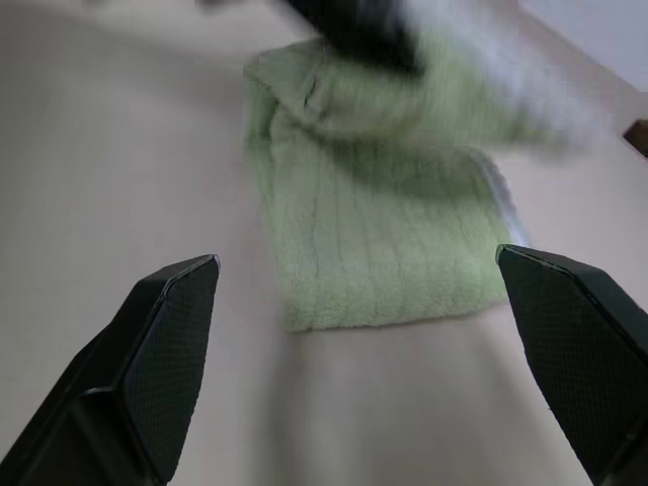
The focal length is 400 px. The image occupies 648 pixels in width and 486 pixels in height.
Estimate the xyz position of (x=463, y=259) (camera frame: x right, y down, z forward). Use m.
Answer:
(0.068, 0.008, 0.188)

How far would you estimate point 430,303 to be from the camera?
0.571 ft

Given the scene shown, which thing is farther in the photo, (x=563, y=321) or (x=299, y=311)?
(x=299, y=311)

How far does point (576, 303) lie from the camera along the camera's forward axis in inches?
2.82

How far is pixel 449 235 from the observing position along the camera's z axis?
0.652 feet

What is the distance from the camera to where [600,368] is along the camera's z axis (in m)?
0.065

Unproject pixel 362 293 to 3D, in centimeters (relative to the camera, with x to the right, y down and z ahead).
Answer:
(1.8, 2.1, 16.7)

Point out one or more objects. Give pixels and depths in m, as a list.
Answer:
- towel (376, 243): 0.183 m

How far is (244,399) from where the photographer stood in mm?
136

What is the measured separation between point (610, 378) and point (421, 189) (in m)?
0.164

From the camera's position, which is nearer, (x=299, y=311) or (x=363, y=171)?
(x=299, y=311)

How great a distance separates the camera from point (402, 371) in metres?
0.157

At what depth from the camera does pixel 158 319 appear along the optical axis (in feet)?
0.220

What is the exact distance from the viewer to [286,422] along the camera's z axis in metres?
0.135

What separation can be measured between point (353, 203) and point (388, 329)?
0.216ft

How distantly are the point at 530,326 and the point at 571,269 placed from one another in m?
0.019

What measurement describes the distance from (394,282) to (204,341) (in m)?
0.101

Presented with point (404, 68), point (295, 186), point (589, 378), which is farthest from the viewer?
point (295, 186)
